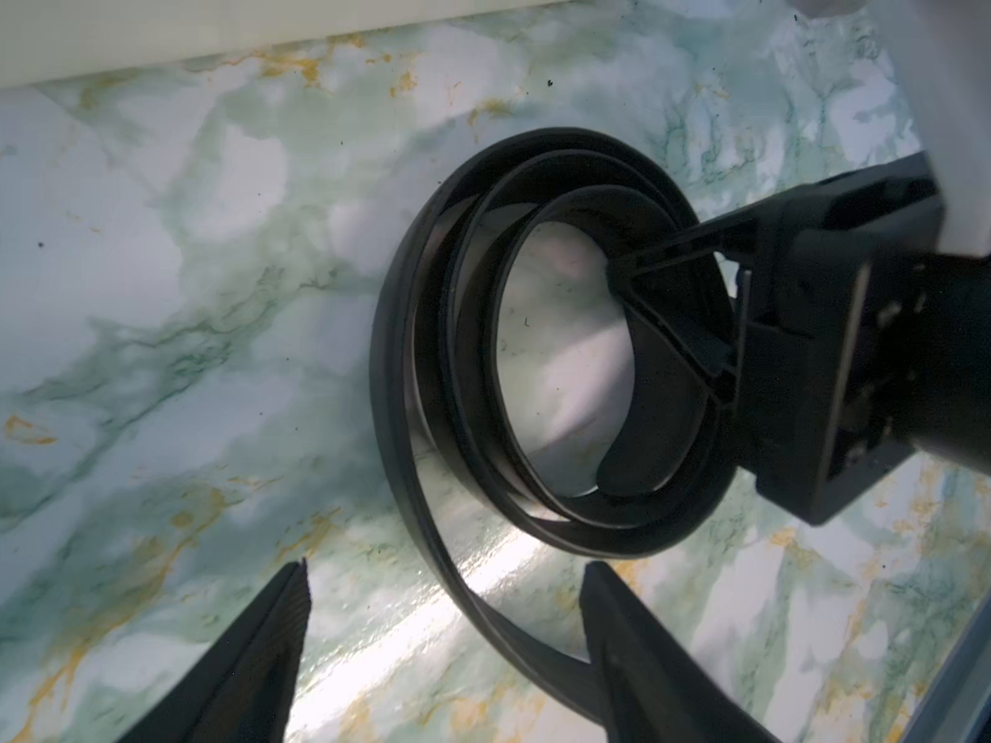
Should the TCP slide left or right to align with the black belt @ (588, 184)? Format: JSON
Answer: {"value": "right"}
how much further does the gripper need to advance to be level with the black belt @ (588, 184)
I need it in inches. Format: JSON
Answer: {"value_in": 4.3}
